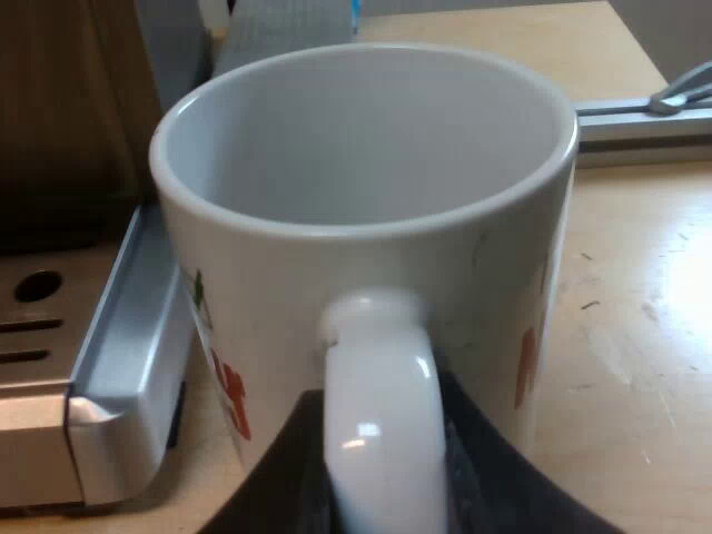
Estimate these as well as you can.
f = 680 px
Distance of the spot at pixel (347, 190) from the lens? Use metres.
~0.175 metres
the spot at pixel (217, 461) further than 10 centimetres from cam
yes
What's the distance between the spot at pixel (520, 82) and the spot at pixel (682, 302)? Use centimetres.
~22.4 centimetres
